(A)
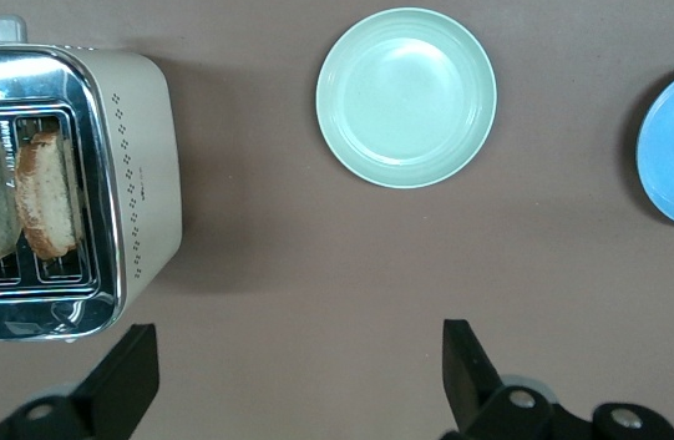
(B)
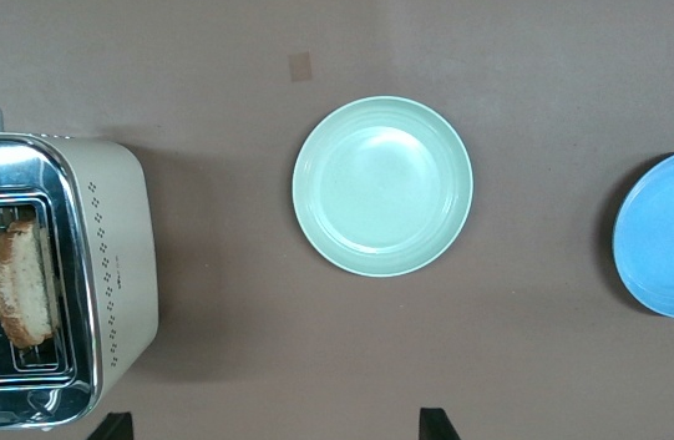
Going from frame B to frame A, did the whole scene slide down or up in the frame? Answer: Up.
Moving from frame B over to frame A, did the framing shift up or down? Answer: Down.
